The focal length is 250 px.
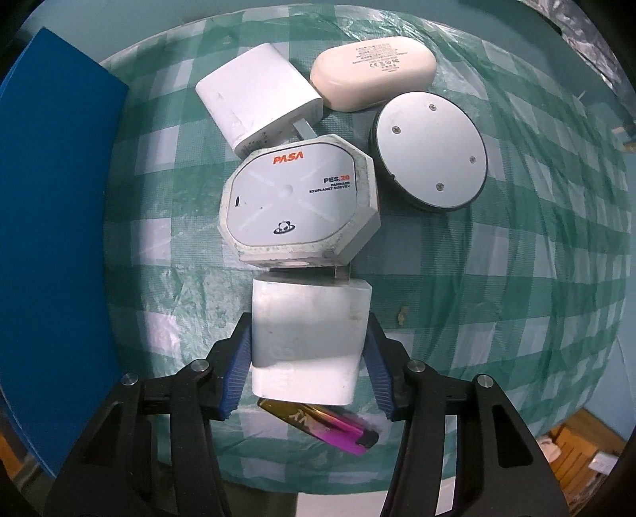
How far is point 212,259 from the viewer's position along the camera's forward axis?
0.13m

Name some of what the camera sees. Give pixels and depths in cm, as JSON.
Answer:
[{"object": "oval white case", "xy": [373, 75], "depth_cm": 8.9}, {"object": "grey disc", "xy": [429, 149], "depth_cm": 8.9}, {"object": "pink lighter", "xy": [330, 427], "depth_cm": 12.2}, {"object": "checked tabletop", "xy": [516, 278], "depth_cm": 11.6}, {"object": "white plug block", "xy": [307, 342], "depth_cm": 9.7}, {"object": "eight-sided white case", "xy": [297, 206], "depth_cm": 8.8}]

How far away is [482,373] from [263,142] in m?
0.19

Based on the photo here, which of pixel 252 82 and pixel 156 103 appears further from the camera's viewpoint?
pixel 156 103

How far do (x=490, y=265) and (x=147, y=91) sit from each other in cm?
26.1

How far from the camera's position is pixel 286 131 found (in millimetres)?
104

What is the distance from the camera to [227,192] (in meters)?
0.10

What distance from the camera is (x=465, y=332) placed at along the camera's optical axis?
0.397 feet

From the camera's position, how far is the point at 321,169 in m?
0.09

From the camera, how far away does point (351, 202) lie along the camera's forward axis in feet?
0.27

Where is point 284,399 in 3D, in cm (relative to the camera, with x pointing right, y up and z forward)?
(-1.1, -6.5, 9.9)

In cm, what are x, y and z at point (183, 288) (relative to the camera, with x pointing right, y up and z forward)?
(-7.2, -1.8, 12.9)

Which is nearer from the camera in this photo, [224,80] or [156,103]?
[224,80]

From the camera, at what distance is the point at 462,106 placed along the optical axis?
0.363 ft

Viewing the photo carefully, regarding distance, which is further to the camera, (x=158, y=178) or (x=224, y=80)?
(x=158, y=178)

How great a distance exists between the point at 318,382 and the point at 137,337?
12.7 cm

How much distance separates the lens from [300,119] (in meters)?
0.10

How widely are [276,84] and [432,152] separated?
0.08 m
